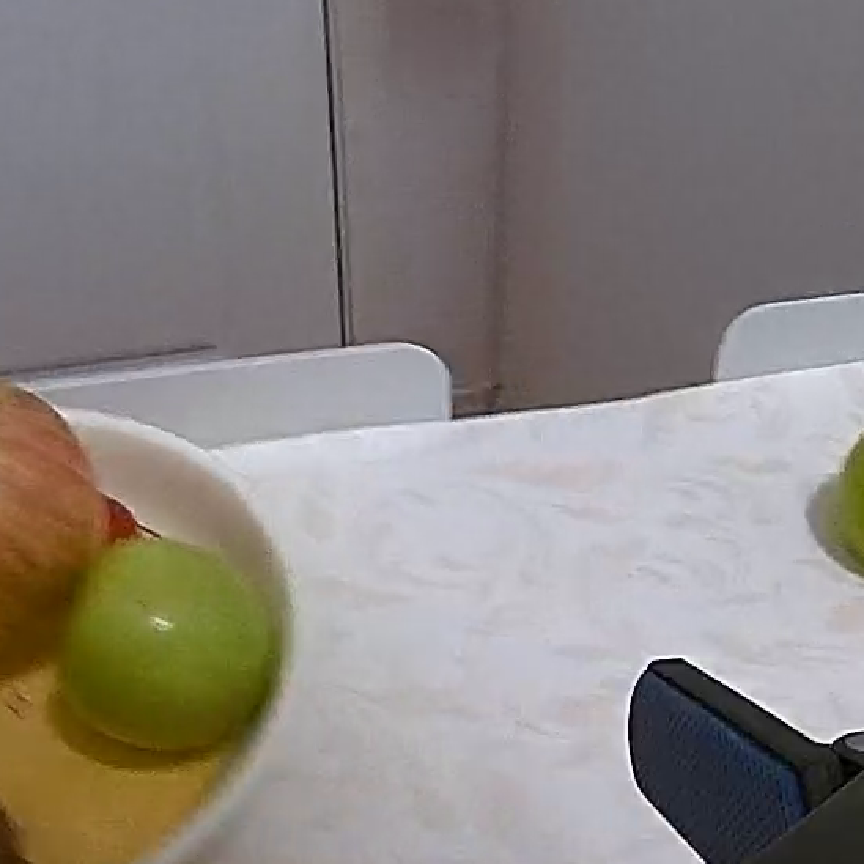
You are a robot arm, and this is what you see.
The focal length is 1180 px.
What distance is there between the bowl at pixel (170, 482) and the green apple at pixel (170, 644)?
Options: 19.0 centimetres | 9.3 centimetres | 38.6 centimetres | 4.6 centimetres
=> 9.3 centimetres
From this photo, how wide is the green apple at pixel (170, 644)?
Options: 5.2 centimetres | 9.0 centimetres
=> 5.2 centimetres
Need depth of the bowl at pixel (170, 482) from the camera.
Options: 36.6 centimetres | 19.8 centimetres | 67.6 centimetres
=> 36.6 centimetres
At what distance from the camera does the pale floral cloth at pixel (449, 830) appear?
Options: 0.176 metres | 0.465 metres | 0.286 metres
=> 0.286 metres
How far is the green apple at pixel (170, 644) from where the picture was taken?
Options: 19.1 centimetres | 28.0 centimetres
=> 28.0 centimetres
